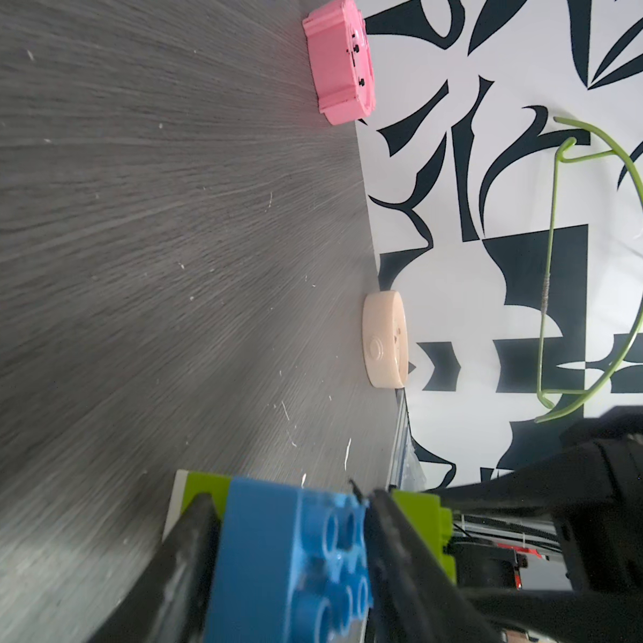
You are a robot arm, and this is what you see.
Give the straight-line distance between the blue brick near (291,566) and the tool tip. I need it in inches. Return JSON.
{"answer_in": 0.8}

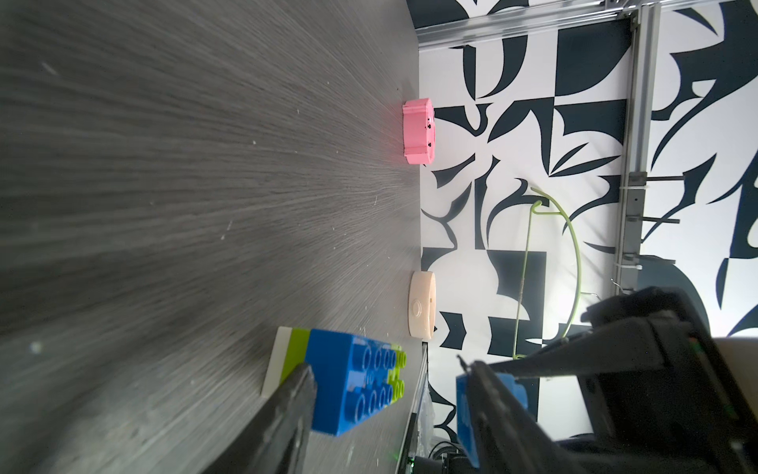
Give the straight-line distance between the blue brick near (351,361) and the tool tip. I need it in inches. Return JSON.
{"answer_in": 0.7}

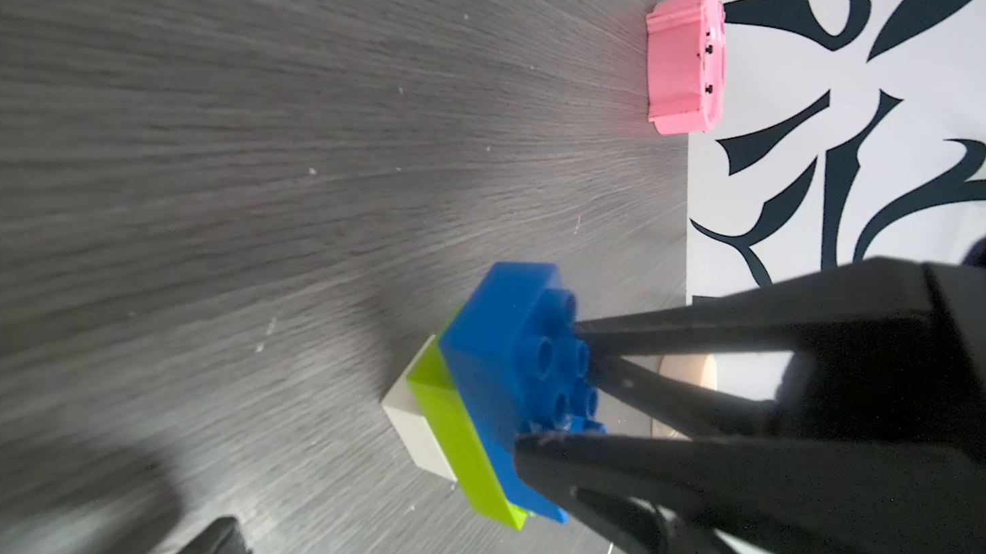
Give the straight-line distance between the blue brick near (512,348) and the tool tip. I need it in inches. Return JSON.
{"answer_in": 1.6}

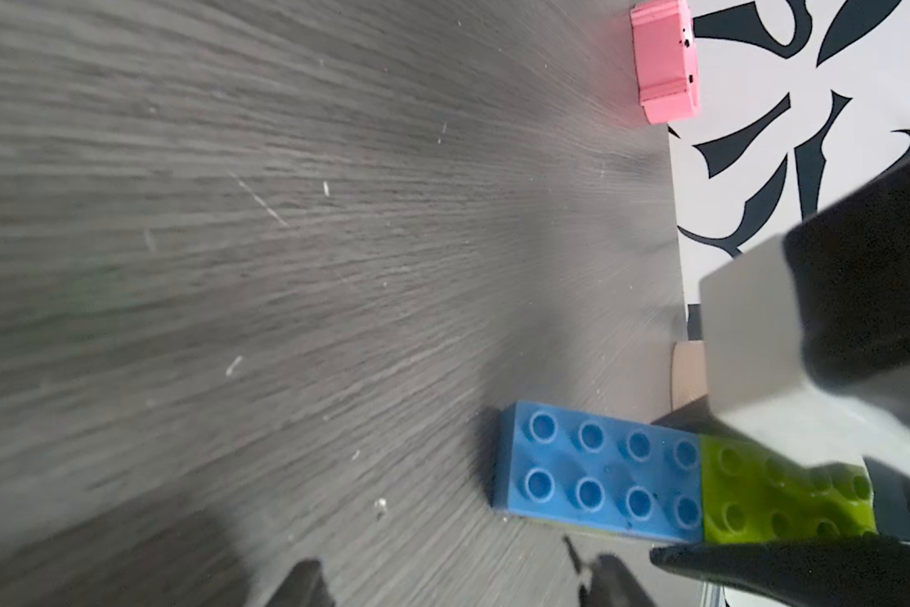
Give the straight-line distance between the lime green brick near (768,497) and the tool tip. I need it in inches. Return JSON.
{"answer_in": 4.5}

